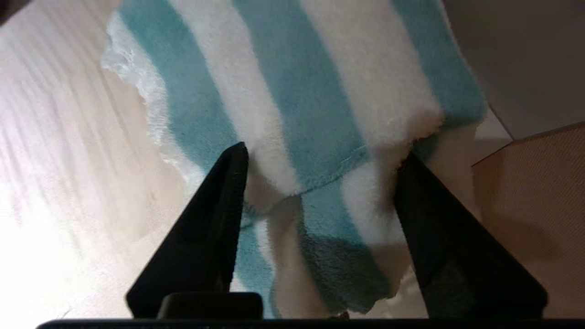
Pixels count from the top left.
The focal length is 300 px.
What's the depth of pixel (93,50) in this frame in centimeters? Digits only. -> 22.9
What's the depth of pixel (99,156) in this frame in centimeters? Digits only. -> 21.9
What's the depth of pixel (327,305) in this frame in centimeters? Digits only. -> 12.9
What's the depth of pixel (85,36) in this frame in centimeters? Digits only. -> 23.1
What's the depth of pixel (260,37) in this frame in centimeters? Digits only. -> 13.0
What's the depth of pixel (492,61) in this frame in centimeters? Digits only. -> 16.7
Need depth of pixel (207,89) from the camera. Report lengths in centimeters. Digits only. -> 14.2
